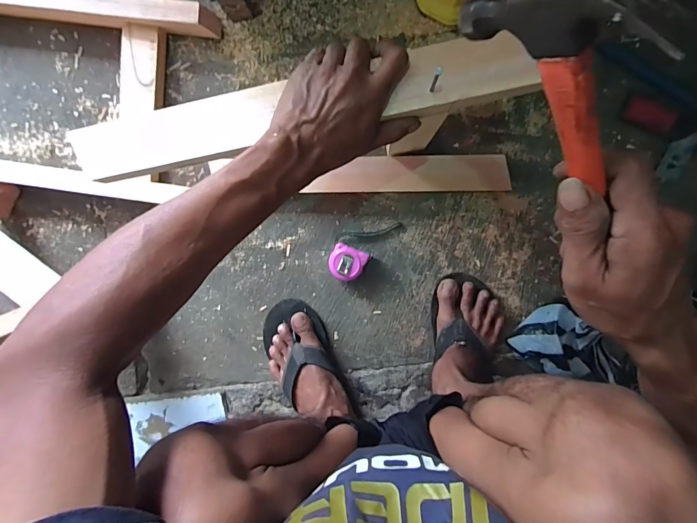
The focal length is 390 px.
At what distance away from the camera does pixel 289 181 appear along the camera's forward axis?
0.333 meters

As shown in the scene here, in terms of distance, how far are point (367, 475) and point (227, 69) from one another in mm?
617

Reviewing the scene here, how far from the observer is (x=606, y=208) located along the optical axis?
22.9 cm

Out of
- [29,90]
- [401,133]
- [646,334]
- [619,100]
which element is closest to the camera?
[646,334]

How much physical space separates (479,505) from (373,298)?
41.0 cm

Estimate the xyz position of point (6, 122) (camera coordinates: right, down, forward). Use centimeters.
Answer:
(-58.2, -23.6, 65.8)

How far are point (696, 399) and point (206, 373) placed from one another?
0.681 m

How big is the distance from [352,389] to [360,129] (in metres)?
0.491

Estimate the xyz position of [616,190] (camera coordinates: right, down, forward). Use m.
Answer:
(0.156, -0.041, 0.226)

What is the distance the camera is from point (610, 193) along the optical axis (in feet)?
0.752

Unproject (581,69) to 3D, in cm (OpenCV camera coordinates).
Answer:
(11.0, -9.1, 18.3)

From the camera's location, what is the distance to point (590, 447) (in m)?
0.238

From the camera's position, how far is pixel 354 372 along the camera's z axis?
692 millimetres

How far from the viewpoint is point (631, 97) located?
0.583m

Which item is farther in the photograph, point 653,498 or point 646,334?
point 646,334

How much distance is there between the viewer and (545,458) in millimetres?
270

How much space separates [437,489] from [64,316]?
29.4 cm

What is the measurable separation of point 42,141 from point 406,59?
65.6 cm

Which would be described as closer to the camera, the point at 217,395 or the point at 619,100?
the point at 619,100

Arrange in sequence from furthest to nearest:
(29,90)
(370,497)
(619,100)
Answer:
(29,90)
(619,100)
(370,497)

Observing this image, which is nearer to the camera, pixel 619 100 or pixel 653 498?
pixel 653 498

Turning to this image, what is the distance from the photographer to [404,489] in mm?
300

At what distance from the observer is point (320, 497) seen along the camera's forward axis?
0.957 ft
